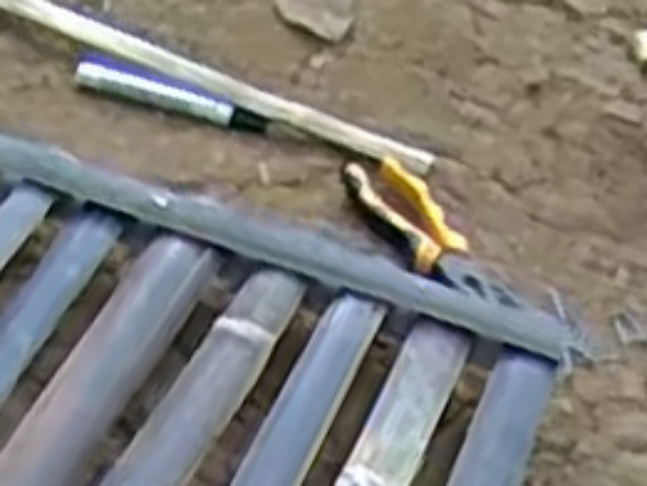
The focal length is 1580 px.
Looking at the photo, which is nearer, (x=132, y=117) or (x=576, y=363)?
(x=576, y=363)

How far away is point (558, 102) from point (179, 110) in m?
0.289

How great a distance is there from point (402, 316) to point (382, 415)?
0.275 feet

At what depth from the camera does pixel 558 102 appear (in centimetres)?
120.8

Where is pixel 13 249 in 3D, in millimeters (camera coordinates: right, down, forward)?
(-192, 4, 969)

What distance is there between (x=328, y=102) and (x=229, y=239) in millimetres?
251

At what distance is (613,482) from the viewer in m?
0.928

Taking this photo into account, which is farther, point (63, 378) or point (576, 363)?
point (576, 363)

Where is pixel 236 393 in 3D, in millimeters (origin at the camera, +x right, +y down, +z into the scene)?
(-48, 82, 864)

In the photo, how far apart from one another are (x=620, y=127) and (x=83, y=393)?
521 mm

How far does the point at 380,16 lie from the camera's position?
50.81 inches

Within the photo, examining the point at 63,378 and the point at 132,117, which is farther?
the point at 132,117

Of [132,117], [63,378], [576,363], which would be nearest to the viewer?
[63,378]

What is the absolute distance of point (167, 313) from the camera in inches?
36.33

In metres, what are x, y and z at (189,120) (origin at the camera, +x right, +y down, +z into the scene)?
(-0.097, -0.089, 1.143)

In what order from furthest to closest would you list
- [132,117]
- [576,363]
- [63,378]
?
[132,117] → [576,363] → [63,378]

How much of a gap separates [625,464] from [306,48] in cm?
45.1

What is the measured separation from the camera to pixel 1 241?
969 mm

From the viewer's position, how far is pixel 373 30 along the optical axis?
50.14 inches

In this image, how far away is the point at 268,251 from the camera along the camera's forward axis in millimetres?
959

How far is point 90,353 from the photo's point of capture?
0.864m

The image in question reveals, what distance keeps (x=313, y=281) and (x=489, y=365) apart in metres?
0.114

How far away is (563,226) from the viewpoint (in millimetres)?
1103
